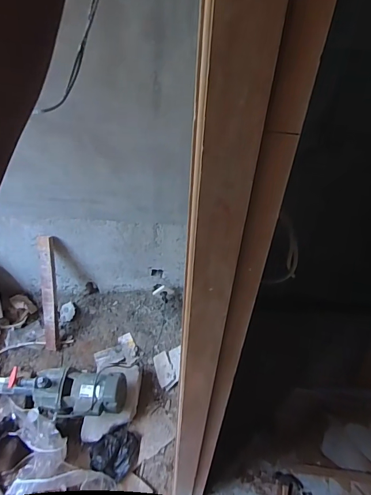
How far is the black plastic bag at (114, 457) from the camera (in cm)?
148.2
